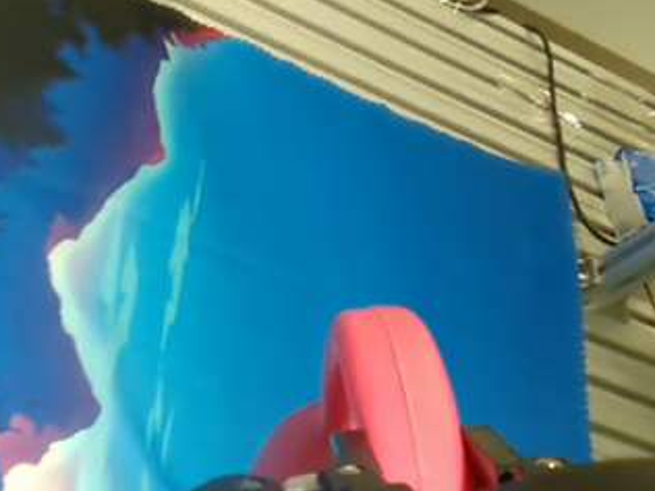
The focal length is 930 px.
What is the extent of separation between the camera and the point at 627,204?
3.160 feet

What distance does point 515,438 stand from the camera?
74.2 cm

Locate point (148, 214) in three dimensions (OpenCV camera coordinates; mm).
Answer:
(-129, -22, 664)

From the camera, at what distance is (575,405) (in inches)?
31.41

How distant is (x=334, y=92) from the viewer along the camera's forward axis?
0.844m

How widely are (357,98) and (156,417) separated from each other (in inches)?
15.37

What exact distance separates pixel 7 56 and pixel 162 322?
0.758 feet

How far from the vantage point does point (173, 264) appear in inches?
25.73

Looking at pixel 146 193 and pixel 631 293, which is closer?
pixel 146 193

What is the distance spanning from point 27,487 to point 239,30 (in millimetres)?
455

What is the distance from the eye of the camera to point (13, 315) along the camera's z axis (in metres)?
0.568

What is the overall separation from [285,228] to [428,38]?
1.117 ft

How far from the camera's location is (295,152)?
0.778m

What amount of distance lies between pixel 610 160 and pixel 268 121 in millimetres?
408

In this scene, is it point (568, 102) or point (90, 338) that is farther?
point (568, 102)

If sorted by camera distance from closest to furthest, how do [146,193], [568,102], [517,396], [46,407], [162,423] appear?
[46,407]
[162,423]
[146,193]
[517,396]
[568,102]

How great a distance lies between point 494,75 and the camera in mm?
996

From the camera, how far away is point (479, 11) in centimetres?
104.7

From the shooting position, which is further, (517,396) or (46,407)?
(517,396)

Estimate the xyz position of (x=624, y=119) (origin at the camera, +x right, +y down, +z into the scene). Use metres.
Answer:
(0.334, -0.143, 1.090)

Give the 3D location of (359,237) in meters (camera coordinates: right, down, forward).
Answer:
(0.026, -0.007, 0.767)

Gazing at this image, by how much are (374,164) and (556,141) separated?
0.852 feet

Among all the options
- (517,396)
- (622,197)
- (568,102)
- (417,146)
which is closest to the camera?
(517,396)
